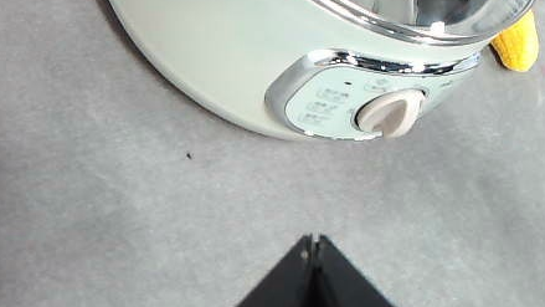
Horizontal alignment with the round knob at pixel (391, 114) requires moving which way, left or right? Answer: right
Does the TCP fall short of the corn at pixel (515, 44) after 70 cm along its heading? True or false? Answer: false
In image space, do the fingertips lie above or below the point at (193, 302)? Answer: above
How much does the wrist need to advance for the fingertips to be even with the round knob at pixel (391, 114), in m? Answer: approx. 0.17 m
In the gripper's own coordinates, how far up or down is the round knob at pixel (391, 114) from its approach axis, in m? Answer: down: 0.02 m
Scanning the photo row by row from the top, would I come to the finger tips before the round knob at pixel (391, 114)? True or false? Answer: false
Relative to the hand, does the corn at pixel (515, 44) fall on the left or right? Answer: right
